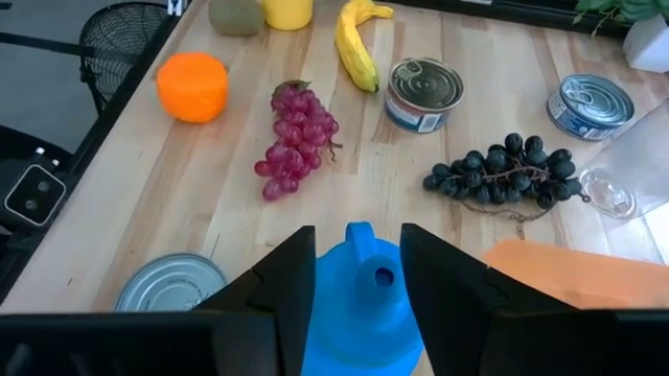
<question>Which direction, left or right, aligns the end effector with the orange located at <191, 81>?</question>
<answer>Left, that's it.</answer>
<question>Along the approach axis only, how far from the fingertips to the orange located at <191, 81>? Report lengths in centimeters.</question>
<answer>It's 26.1 cm.</answer>
